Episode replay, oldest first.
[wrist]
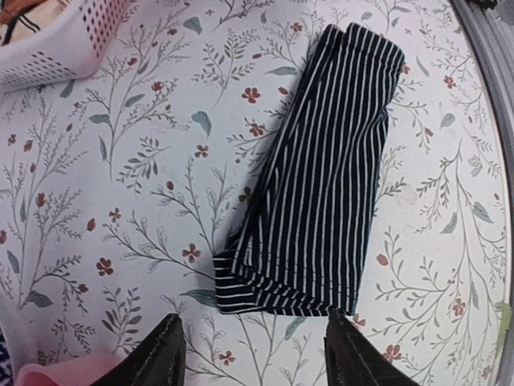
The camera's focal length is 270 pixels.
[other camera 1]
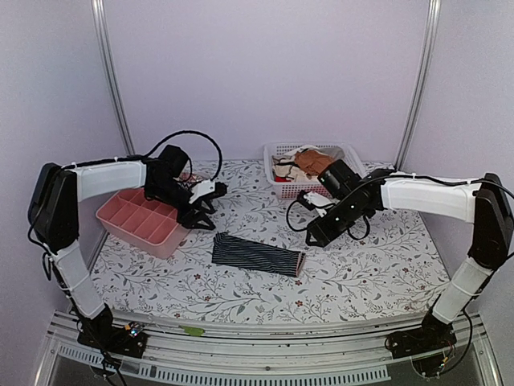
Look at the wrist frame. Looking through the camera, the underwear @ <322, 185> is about 195 millimetres away.
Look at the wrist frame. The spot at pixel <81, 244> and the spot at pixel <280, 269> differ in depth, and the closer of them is the spot at pixel <280, 269>.
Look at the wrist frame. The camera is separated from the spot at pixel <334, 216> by 190 millimetres.
